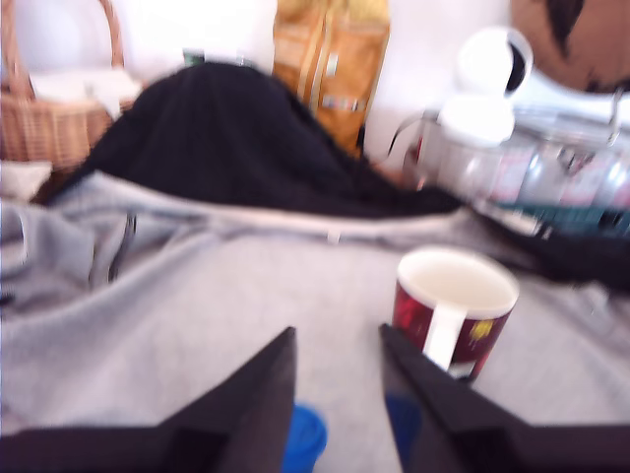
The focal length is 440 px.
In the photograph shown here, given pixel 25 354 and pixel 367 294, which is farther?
pixel 367 294

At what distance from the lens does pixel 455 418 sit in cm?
8.0

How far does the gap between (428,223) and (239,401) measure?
0.46 m

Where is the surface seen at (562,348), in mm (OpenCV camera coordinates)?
(208, 97, 383)

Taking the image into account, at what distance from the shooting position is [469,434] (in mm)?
68

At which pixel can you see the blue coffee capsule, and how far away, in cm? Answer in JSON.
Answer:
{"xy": [299, 438], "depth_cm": 24.2}

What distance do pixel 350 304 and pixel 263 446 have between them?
0.31m

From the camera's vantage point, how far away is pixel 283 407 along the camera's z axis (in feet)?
0.36

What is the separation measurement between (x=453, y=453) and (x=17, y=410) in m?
0.30

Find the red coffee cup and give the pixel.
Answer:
[453,309]

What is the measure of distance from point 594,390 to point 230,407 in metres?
0.35

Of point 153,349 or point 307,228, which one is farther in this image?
point 307,228

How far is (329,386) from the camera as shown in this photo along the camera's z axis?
31.5 centimetres

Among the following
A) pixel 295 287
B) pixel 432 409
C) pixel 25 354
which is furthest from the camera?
pixel 295 287

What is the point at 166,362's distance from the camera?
1.065ft

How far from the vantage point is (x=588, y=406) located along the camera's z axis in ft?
1.08

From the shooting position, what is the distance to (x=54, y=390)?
292 mm

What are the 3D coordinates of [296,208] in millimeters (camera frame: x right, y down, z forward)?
(-25, -31, 516)

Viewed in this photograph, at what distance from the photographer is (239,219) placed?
0.50 meters
